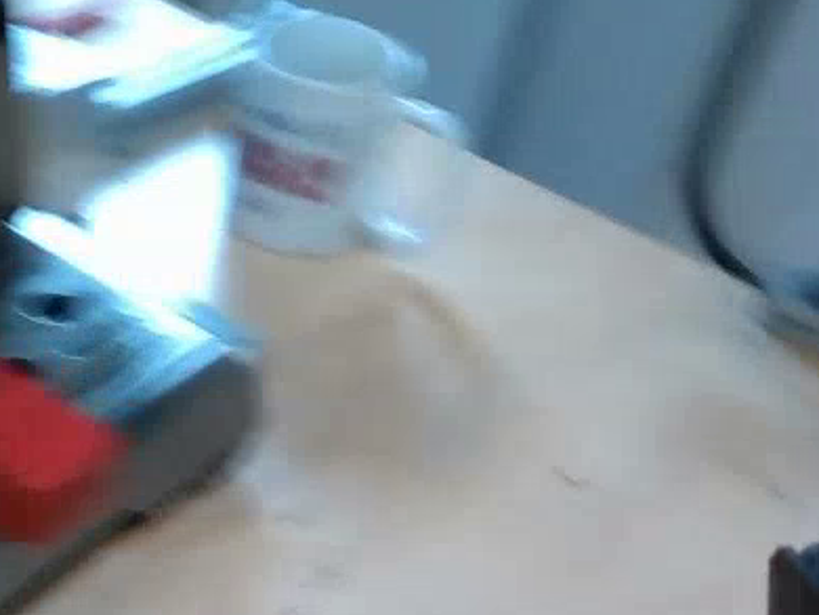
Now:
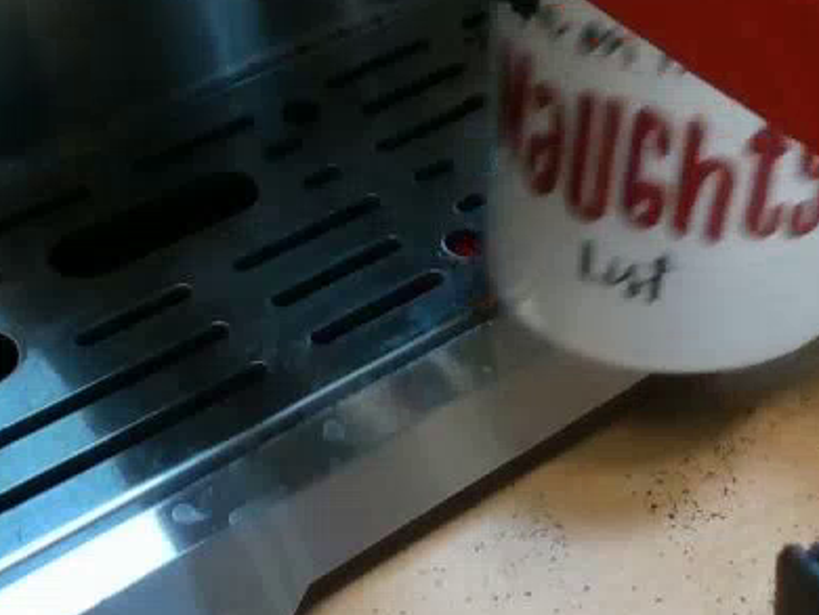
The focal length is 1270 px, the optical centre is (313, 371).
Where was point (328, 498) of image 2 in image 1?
out of view
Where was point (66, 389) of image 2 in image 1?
out of view
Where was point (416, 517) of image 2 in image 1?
out of view
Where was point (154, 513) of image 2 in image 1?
out of view
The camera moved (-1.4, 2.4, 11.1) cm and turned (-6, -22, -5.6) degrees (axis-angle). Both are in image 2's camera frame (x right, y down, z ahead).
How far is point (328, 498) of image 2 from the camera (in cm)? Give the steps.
Match in image 1: out of view, so can't triangulate
Estimated depth: about 25.9 cm
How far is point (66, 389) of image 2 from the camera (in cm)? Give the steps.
Match in image 1: out of view, so can't triangulate
Estimated depth: about 26.6 cm
